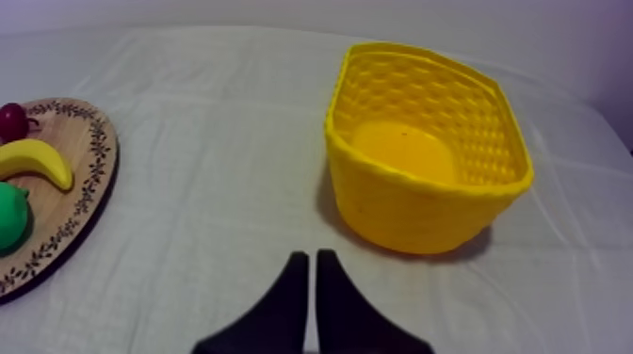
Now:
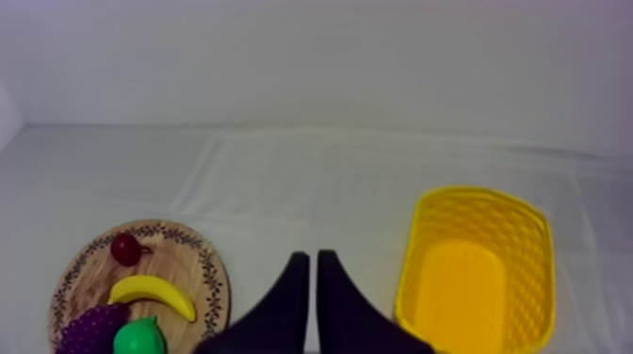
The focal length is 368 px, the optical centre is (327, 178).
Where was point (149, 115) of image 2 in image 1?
[66, 21]
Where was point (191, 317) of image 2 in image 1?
[66, 184]
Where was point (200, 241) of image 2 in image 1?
[94, 113]
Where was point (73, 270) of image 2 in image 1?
out of view
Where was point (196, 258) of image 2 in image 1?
[86, 128]
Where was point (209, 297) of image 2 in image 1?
[92, 164]
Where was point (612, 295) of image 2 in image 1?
[575, 197]
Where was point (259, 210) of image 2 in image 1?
[166, 87]
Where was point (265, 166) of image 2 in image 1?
[178, 54]
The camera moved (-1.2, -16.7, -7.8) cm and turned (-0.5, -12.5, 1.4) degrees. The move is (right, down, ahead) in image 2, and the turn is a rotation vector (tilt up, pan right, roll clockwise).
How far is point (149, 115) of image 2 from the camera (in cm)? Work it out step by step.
Same point in image 1: (66, 21)
Lens distortion: too large to triangulate
Depth by eye: about 70.4 cm
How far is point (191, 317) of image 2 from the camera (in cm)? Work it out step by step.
Same point in image 1: (66, 184)
Lens distortion: too large to triangulate
Depth by eye: about 41.0 cm
